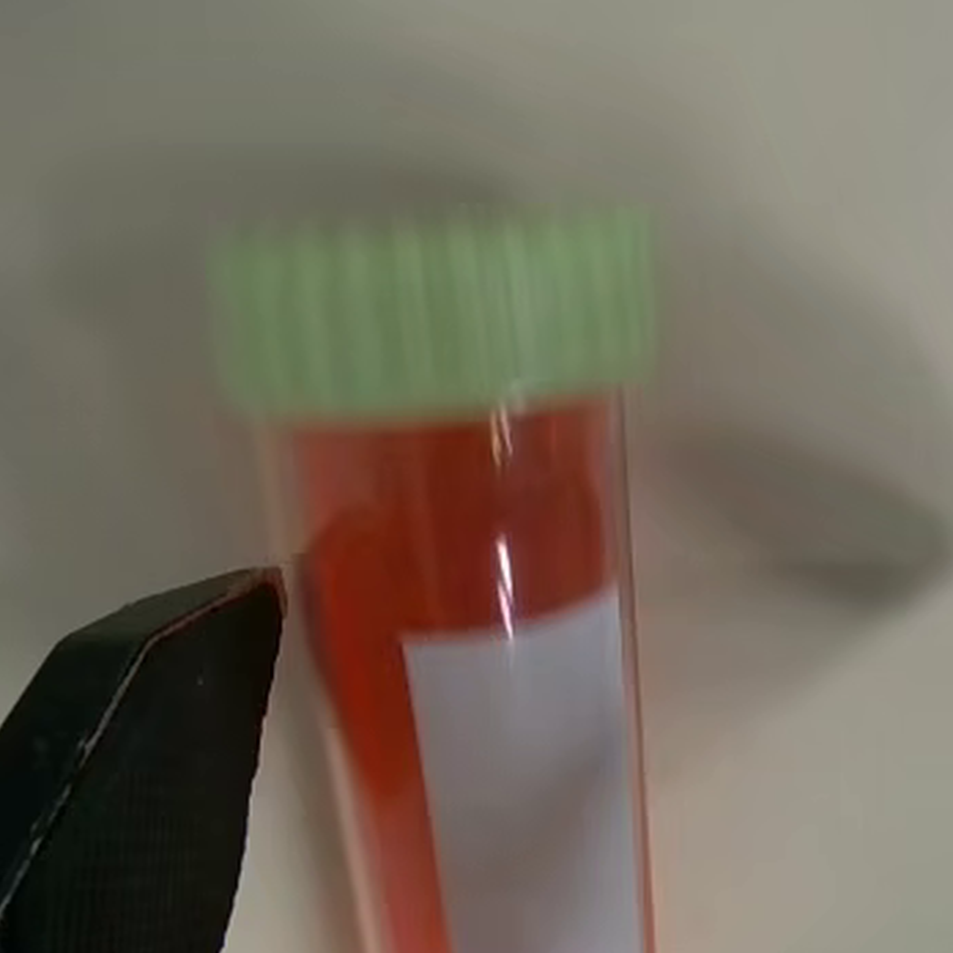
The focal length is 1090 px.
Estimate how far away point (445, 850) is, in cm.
9.3
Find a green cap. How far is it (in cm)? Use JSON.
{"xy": [461, 316], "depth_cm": 7.9}
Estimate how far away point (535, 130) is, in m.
0.105
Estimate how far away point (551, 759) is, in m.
0.092
